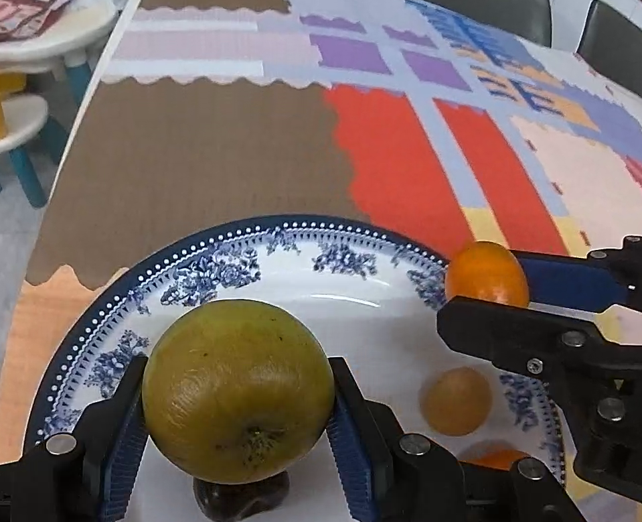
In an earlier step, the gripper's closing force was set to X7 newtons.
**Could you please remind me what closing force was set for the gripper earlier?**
The gripper's closing force was set to X7 newtons.

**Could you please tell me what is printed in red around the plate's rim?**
The floral print is blue, not red.

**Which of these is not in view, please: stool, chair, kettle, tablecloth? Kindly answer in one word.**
Kettle

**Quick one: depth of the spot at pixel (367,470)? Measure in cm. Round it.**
7

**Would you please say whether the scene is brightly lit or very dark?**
Brightly lit

